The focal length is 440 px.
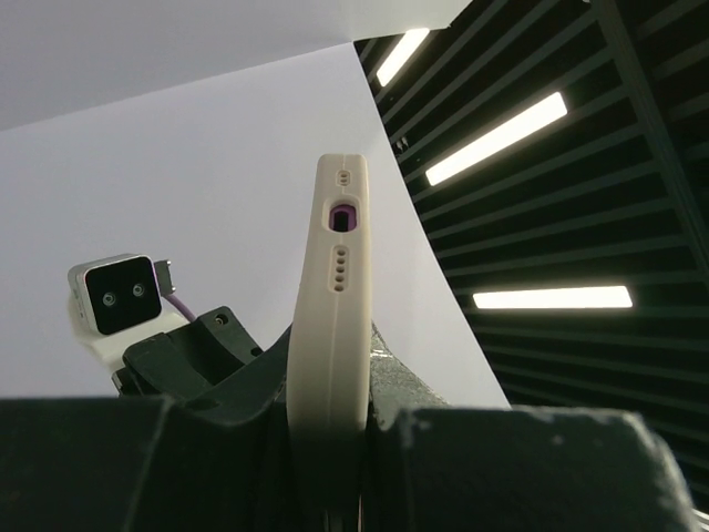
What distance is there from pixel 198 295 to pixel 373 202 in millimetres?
422

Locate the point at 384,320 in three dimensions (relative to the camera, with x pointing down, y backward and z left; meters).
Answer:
(0.108, -0.952, -0.071)

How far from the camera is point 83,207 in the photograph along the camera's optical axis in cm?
76.2

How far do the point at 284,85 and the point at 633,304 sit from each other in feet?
6.16

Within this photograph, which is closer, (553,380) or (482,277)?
(553,380)

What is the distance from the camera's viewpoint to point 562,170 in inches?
81.59

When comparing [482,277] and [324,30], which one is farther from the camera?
[482,277]

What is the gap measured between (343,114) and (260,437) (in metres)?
0.98

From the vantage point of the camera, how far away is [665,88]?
5.094 ft

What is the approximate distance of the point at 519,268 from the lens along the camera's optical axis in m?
2.61

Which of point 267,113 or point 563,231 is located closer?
point 267,113

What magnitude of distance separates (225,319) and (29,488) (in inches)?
9.65

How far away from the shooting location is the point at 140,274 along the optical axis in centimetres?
26.5

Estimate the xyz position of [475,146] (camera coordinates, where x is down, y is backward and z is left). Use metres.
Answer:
(-0.699, -2.448, -0.696)

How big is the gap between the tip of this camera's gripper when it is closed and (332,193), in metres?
0.06

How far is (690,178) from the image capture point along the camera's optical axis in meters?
1.59

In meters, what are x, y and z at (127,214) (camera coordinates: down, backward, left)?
(-0.102, -0.784, 0.406)

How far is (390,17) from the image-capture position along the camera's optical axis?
90.7 cm

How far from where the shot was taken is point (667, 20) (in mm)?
1441

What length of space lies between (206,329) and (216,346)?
0.01 metres

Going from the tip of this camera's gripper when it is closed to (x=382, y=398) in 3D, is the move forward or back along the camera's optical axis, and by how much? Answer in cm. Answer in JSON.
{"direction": "back", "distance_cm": 7.1}

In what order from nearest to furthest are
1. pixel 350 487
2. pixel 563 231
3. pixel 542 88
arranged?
pixel 350 487 < pixel 542 88 < pixel 563 231

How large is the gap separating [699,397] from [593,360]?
0.49m

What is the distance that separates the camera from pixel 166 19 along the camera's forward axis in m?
0.63

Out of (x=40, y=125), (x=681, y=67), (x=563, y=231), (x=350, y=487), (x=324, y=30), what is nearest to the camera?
(x=350, y=487)

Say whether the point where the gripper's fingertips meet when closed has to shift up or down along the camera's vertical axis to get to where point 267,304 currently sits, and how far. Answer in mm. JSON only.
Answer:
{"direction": "down", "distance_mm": 48}

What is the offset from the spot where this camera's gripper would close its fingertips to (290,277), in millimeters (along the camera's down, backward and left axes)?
(-4, -736, 119)
